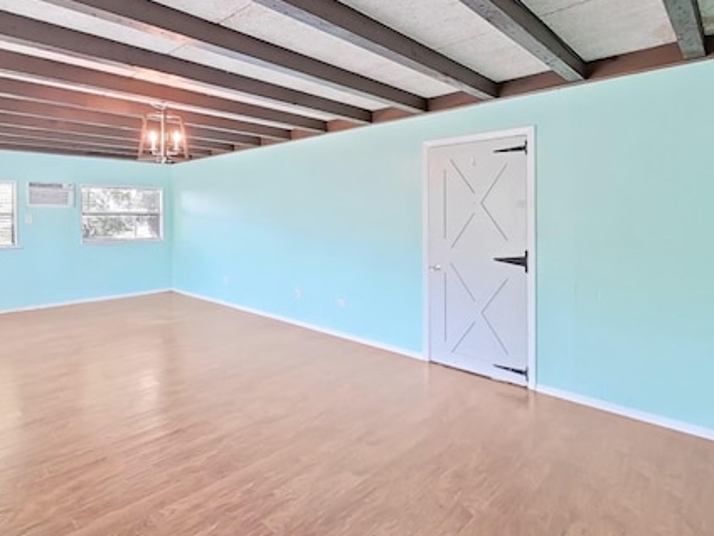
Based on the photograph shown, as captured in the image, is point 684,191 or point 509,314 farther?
point 509,314

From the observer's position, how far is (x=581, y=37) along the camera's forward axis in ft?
9.68

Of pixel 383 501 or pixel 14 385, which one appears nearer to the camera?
pixel 383 501

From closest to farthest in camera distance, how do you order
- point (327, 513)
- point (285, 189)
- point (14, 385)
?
point (327, 513), point (14, 385), point (285, 189)

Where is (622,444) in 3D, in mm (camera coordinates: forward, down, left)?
(3246, 1042, -1572)

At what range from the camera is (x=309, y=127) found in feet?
16.4

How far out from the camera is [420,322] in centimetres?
470

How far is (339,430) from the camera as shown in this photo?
3.20m

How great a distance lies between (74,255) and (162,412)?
15.3 feet

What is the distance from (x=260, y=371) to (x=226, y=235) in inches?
125

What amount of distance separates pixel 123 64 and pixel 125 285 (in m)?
5.54

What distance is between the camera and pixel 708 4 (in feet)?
8.39

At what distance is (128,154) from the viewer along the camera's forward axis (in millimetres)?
6566

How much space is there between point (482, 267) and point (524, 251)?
0.38 meters

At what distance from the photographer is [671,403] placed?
11.5 ft

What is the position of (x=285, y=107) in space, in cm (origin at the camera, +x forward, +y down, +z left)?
(399, -141, 63)

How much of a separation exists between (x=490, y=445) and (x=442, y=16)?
2494 mm

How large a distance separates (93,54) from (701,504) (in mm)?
3941

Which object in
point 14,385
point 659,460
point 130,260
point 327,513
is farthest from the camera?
point 130,260

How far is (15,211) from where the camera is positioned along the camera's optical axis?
606 centimetres

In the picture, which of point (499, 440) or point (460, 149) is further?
point (460, 149)

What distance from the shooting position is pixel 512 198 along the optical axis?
4.01 metres

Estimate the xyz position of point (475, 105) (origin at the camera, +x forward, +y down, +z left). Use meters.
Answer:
(4.10, -1.40, -0.98)
